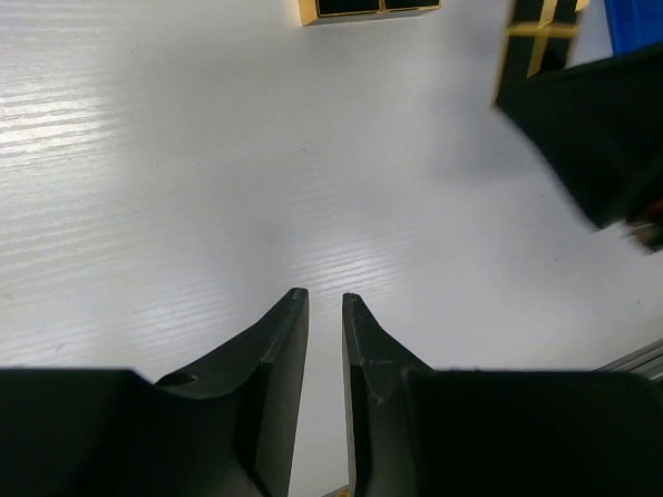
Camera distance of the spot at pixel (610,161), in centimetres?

approximately 15.8cm

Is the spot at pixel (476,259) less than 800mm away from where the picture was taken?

yes

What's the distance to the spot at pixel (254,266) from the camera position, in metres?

approximately 0.258m

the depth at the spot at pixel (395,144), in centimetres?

approximately 27.2cm

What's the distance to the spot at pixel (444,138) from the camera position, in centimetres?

approximately 28.6cm

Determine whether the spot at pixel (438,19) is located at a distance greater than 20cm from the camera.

yes

